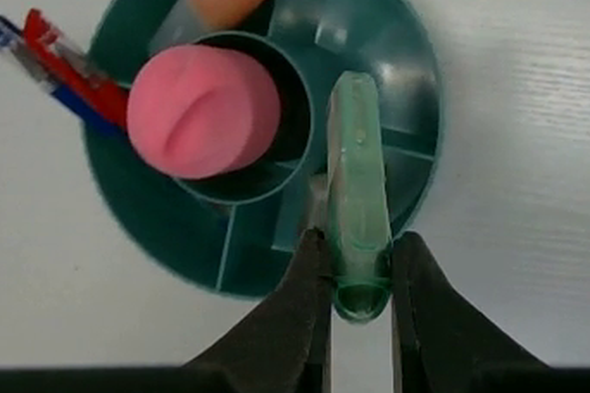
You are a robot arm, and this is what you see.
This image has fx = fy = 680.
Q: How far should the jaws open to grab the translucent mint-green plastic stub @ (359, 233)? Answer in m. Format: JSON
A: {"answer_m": 0.013}
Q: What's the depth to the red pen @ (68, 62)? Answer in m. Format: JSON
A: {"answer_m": 0.251}
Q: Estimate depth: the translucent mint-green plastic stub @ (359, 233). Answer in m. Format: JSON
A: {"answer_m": 0.137}
